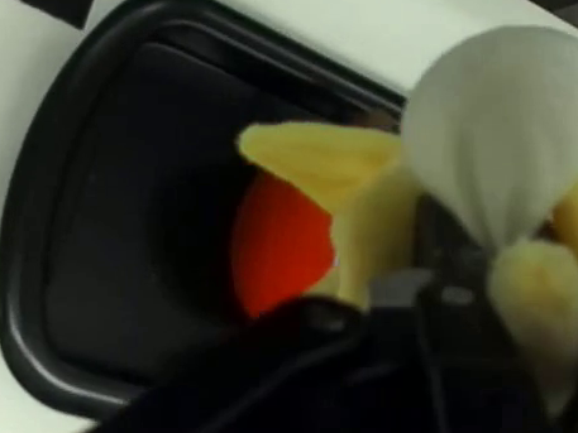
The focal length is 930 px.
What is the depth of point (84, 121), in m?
0.325
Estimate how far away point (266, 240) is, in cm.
31.5
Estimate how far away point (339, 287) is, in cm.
16.5
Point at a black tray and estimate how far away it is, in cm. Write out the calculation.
Position in the image: (133, 174)
Opposite edges: (15, 375), (275, 31)
Span in the image = sqrt((275 - 15)^2 + (375 - 31)^2) = 431 px
Physical span: about 15.6 cm
Distance = focal length * physical span / span in the image = 930 * 15.6 / 431 = 33.7 cm
